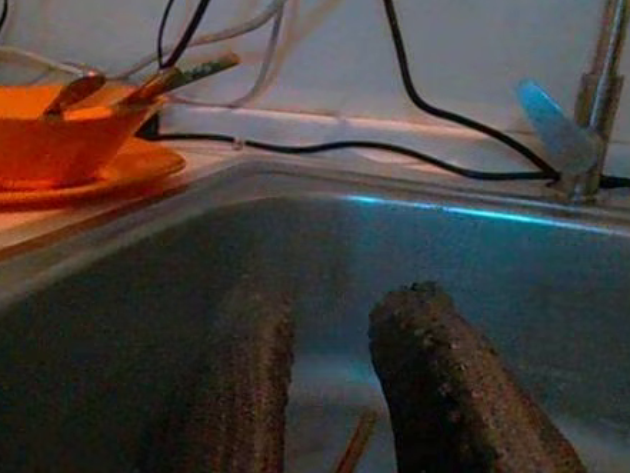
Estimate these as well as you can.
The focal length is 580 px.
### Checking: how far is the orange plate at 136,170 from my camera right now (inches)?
16.0

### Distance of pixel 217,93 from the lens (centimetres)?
56.2

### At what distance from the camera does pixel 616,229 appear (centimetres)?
37.9

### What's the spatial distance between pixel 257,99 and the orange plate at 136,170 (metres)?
0.181

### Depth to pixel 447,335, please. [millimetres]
80

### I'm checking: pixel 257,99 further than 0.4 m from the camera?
yes

